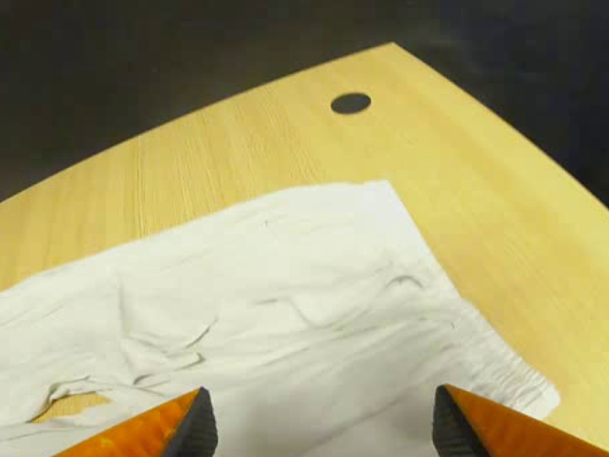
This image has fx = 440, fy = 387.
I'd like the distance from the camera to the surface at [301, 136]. It's roughly 527 mm from the lens.
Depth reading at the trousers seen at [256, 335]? It's 341 mm away.
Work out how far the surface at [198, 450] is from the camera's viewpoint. Its depth is about 120 mm.
